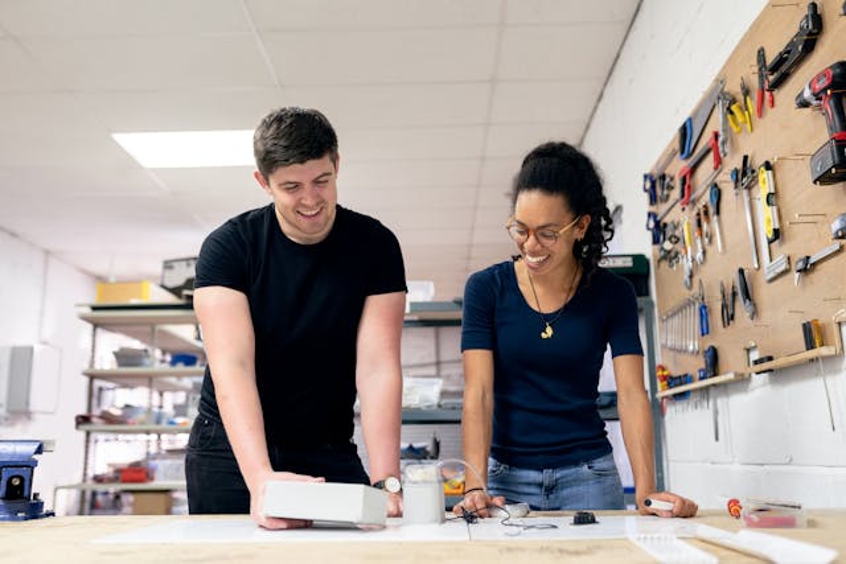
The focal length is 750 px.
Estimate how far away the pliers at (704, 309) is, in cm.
194.3
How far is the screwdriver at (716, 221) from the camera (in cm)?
181.3
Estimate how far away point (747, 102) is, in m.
1.620
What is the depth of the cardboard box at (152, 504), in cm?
409.0
